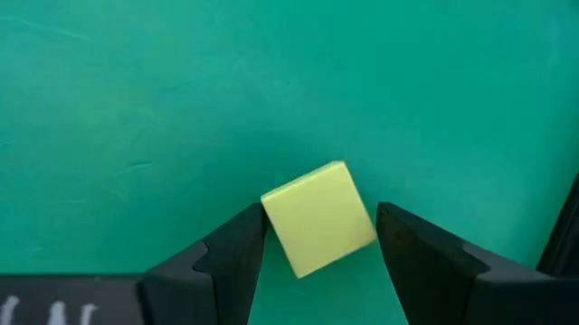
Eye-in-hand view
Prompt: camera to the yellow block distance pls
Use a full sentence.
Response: Looking through the camera, the yellow block is about 3.7 inches away.

